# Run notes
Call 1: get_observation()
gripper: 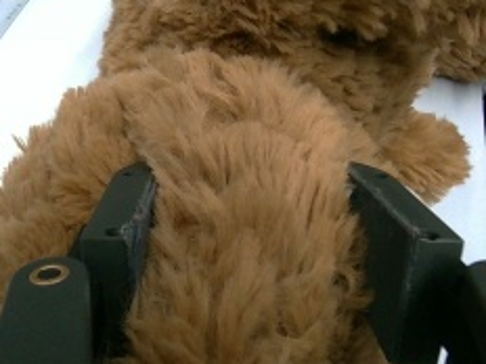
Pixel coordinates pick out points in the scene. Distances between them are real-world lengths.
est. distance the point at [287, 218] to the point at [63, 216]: 5 cm
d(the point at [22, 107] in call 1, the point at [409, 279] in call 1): 21 cm
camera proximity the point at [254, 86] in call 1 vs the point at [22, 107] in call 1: the point at [254, 86] in call 1
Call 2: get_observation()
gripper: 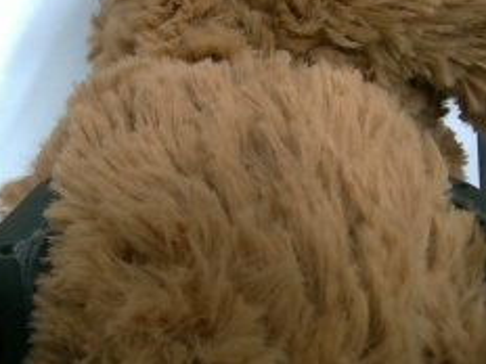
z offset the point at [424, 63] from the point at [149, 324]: 3 cm
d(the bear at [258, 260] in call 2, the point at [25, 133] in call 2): 17 cm
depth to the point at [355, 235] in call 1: 9 cm
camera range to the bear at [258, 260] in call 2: 7 cm
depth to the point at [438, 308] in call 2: 7 cm
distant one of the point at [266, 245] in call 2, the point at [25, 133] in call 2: the point at [25, 133] in call 2
